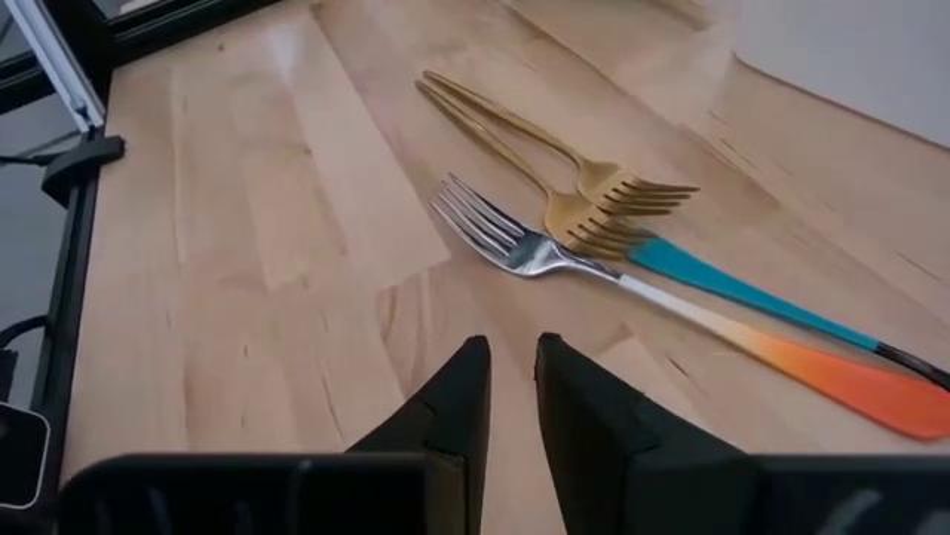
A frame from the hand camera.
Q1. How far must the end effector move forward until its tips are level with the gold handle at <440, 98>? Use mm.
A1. about 233 millimetres

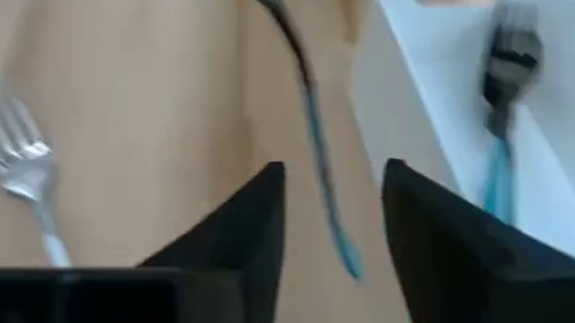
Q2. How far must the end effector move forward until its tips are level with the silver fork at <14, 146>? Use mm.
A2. about 101 millimetres

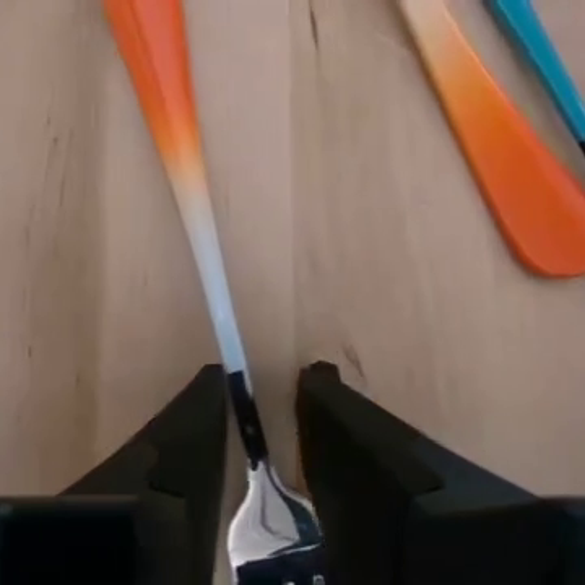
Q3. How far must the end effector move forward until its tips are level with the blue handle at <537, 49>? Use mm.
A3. about 28 millimetres

